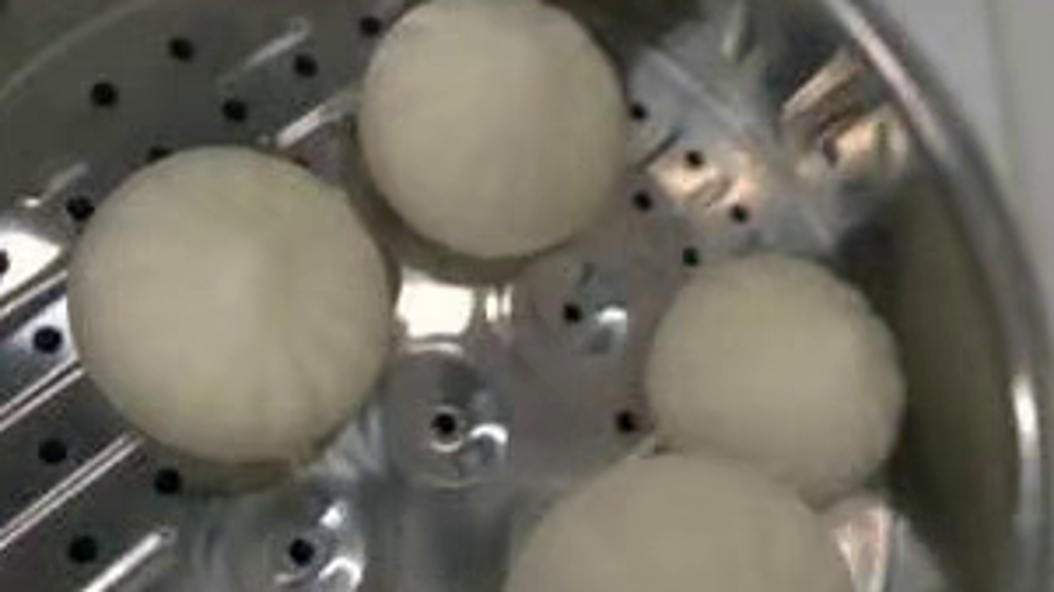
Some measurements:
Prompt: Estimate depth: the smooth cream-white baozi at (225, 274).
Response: ~25.3 centimetres

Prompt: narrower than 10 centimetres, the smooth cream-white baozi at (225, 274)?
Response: yes

